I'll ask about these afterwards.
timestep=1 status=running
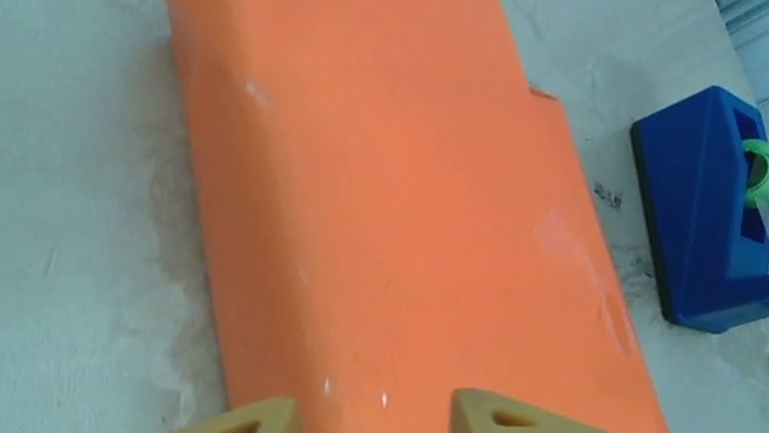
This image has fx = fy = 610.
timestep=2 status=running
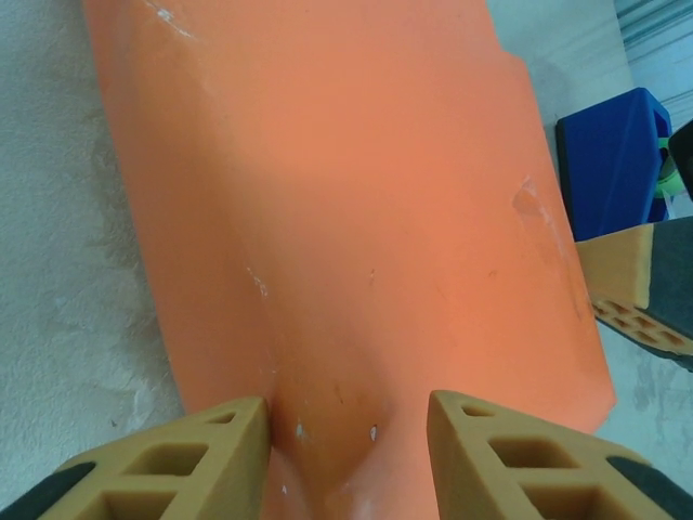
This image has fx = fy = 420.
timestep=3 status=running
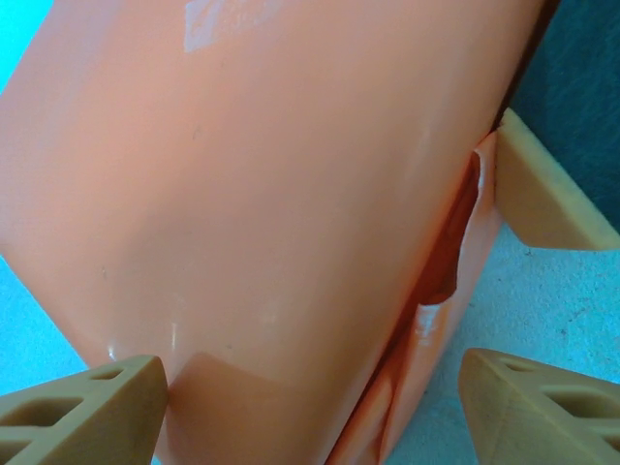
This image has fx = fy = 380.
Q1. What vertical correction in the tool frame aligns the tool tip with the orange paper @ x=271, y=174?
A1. 4.4 centimeters up

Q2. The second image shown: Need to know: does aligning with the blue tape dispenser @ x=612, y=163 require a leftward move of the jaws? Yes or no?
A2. no

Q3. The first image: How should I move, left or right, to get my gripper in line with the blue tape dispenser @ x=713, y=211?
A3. right

